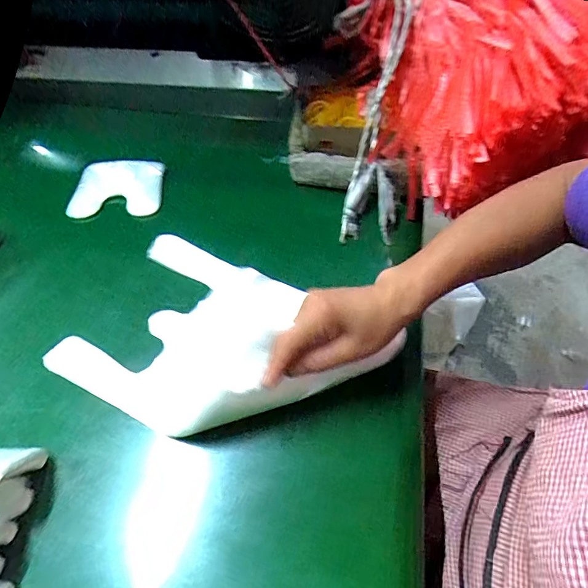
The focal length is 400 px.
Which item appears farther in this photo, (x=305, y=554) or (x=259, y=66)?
(x=259, y=66)

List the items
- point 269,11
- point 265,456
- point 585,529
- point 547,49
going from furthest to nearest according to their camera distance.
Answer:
point 269,11 > point 547,49 > point 265,456 > point 585,529

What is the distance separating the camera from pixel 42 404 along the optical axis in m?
0.406

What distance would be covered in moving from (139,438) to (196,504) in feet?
0.270

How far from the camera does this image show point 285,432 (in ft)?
1.265

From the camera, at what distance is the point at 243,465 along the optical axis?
1.206 feet

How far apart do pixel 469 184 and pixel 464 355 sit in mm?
799

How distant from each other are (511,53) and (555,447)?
1.154ft

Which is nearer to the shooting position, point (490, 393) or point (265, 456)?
point (265, 456)

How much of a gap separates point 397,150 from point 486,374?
0.848m

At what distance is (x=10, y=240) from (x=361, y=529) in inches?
21.58

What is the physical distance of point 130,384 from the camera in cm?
41.0

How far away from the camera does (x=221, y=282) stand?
1.558 ft

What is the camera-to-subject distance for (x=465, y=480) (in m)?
0.450

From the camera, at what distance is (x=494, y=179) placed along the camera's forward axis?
444 millimetres

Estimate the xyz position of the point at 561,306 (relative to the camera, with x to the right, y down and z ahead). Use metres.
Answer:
(0.783, 0.037, 1.184)

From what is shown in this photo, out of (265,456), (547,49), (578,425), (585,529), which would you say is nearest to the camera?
(585,529)

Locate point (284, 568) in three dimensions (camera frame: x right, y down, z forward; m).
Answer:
(-0.007, 0.215, 0.317)

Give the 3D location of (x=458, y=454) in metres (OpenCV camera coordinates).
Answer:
(0.185, 0.181, 0.456)

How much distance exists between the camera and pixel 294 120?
0.585 metres

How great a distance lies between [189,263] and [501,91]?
376mm

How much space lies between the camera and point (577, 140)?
411mm

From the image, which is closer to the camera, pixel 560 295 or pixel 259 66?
pixel 259 66
